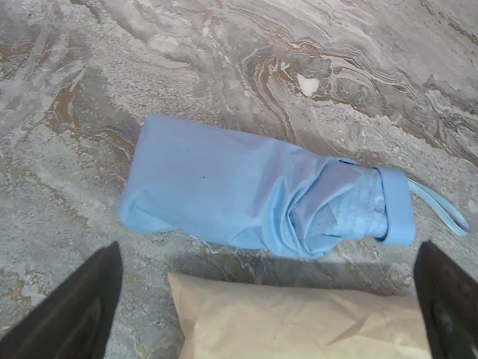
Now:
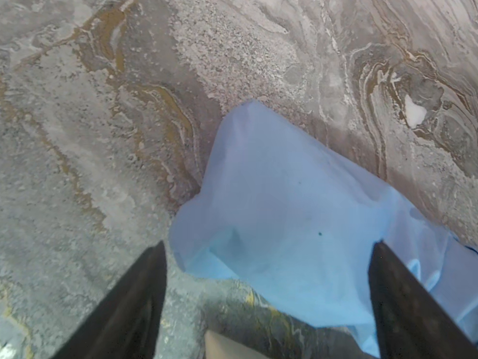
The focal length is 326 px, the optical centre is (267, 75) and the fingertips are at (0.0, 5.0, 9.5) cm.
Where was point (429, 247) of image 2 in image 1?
[305, 169]
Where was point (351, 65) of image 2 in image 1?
[244, 69]
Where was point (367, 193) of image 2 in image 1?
[247, 146]
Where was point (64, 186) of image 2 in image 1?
[58, 207]
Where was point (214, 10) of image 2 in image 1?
[131, 69]
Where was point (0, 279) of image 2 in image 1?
[31, 272]
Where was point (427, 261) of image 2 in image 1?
[298, 178]
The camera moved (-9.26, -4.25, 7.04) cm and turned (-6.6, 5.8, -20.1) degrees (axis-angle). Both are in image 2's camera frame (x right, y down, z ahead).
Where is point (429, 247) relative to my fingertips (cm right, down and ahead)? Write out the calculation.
Match in image 1: (305, 169)
Lens distortion: small
Without the rotation = (305, 169) rotated by (6.6, -5.8, 20.1) degrees = (245, 131)
Disparity in x = 245 - 429 = -184 px
Pixels from centre = 245 - 267 = -22 px
Depth = (focal length * move right - pixels from centre * move ahead) / disparity = (326 * (-9.26) - (-22) * 7.04) / (-184) = (-3018.76 - (-154.88)) / (-184) = -2863.88 / (-184) = 15.6 cm
Right of the camera ~ 7.7 cm
Down from the camera ~ 7.7 cm
From the fingertips = (right, down, depth) - fingertips = (7.7, 7.7, 15.6) - (0.0, 5.0, 9.5) = (7.7, 2.7, 6.1) cm
Would the fingertips close on that exact spot? no
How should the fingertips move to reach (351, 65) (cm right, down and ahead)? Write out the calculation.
Match in image 1: (244, 69)
Lens distortion: small
Without the rotation = (244, 69) rotated by (6.6, -5.8, 20.1) degrees = (221, 18)
Disparity in x = 221 - 351 = -130 px
Pixels from centre = 221 - 267 = -46 px
Depth = (focal length * move right - pixels from centre * move ahead) / disparity = (326 * (-9.26) - (-46) * 7.04) / (-130) = (-3018.76 - (-323.84)) / (-130) = -2694.92 / (-130) = 20.7 cm
Right of the camera = (x - centre x) * depth / focal length = (351 - 267) * 20.7 / 326 = 5.3 cm
Down from the camera = (y - centre y) * depth / focal length = (65 - 75) * 20.7 / 326 = -0.6 cm
From the fingertips = (right, down, depth) - fingertips = (5.3, -0.6, 20.7) - (0.0, 5.0, 9.5) = (5.3, -5.6, 11.2) cm
Would the fingertips close on that exact spot? no
